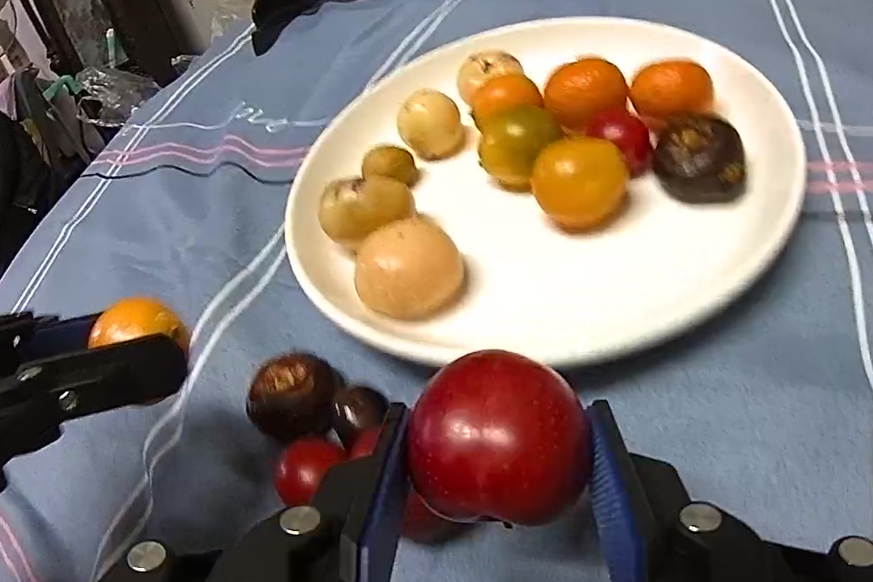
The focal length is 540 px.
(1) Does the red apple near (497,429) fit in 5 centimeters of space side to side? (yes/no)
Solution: yes
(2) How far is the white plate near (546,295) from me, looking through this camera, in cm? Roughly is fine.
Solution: 22
